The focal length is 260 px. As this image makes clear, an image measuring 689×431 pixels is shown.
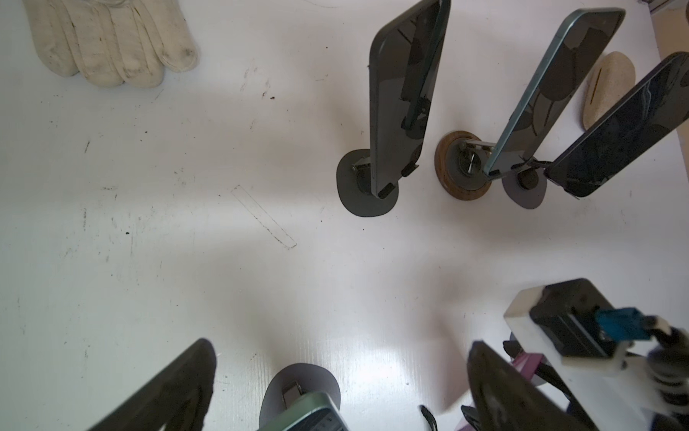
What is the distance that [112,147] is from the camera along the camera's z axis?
0.25 meters

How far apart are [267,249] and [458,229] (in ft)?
0.81

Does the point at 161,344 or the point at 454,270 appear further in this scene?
the point at 454,270

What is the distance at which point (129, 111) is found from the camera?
26.2cm

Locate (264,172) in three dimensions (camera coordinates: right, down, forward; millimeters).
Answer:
(-92, -46, 290)

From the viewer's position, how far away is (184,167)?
0.27 meters

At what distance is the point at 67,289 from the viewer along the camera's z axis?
23.1cm

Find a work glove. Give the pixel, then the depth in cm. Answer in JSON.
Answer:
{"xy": [106, 41], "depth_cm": 24.9}

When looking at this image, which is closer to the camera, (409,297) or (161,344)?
(161,344)

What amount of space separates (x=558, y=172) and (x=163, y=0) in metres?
0.49

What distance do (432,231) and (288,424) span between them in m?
0.27

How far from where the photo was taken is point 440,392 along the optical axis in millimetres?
309

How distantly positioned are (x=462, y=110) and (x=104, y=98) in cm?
43.7

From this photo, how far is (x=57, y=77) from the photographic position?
0.817 feet

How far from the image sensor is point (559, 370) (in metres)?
0.17

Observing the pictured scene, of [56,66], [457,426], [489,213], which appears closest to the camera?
[56,66]

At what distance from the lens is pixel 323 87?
321 millimetres

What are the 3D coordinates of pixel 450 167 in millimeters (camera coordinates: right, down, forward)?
(142, -60, 344)
